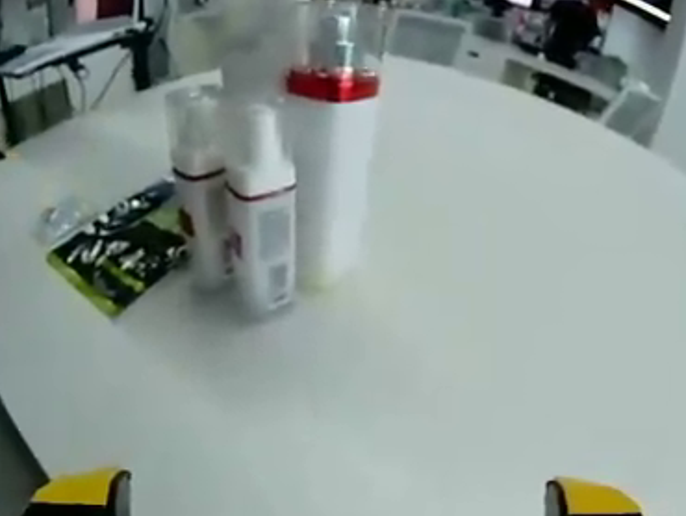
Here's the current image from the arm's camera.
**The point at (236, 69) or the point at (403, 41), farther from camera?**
The point at (403, 41).

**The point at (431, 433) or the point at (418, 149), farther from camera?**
The point at (418, 149).

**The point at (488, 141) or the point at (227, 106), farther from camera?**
The point at (488, 141).

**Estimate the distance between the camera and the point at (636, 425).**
17.7 cm.

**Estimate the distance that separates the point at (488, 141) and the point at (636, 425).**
42.9 cm.

